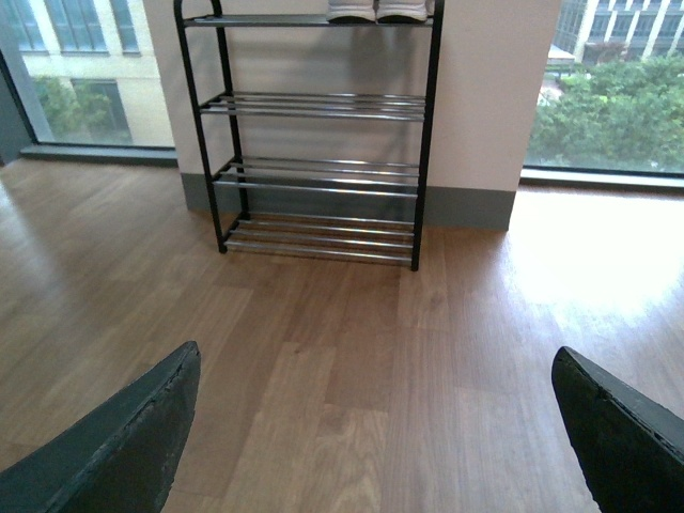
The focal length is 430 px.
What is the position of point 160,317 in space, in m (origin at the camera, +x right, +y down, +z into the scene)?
(-0.380, 0.118, 0.888)

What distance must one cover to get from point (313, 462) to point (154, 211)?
0.96 meters

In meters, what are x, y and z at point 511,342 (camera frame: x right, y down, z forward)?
(0.329, 0.157, 0.826)

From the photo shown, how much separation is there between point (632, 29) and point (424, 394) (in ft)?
3.89

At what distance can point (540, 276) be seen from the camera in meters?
1.01

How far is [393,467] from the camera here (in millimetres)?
615

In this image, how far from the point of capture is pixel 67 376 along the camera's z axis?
0.76 meters

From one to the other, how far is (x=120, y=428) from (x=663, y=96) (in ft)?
5.30

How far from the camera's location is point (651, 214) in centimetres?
125.1

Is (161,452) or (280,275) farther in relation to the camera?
(280,275)

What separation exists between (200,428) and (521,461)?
1.611 feet

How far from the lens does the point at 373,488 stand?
589 mm

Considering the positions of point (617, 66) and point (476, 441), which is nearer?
point (476, 441)

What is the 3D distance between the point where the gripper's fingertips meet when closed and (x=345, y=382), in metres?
0.67

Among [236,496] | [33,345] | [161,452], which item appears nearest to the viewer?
[161,452]

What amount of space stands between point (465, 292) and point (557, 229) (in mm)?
427

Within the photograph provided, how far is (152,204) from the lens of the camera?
1.32 metres

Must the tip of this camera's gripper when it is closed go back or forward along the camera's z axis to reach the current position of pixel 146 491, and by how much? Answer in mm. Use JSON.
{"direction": "back", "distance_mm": 24}

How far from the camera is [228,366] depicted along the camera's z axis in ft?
2.56

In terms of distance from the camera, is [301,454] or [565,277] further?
[565,277]

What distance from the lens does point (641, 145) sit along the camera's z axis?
52.05 inches

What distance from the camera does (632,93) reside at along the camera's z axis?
1.26 metres

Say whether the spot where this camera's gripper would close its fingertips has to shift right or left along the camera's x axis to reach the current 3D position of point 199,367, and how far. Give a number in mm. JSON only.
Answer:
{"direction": "left", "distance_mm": 41}

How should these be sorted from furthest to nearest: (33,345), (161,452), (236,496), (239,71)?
(239,71), (33,345), (236,496), (161,452)

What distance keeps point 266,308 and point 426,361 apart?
0.35 metres

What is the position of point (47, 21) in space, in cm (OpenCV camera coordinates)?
(-96.9, -78.9, 138.8)

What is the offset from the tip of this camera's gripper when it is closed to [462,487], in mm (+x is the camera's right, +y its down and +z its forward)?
(159, 293, 488)
